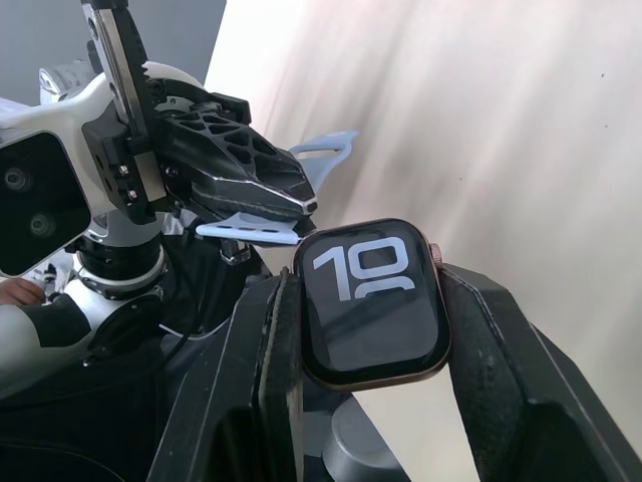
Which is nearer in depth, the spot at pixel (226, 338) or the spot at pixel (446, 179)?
Of the spot at pixel (226, 338) and the spot at pixel (446, 179), the shallower in depth is the spot at pixel (226, 338).

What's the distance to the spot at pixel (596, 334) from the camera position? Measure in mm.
The distance between the camera and the spot at pixel (596, 334) comes out to 122 millimetres.

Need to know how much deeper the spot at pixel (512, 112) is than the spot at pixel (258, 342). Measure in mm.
With the spot at pixel (258, 342) set to zero depth, the spot at pixel (512, 112) sits at 92 millimetres.

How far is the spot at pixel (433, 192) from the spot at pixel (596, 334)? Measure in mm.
A straight line from the spot at pixel (433, 192) to the spot at pixel (596, 334) would be 90 millimetres long.

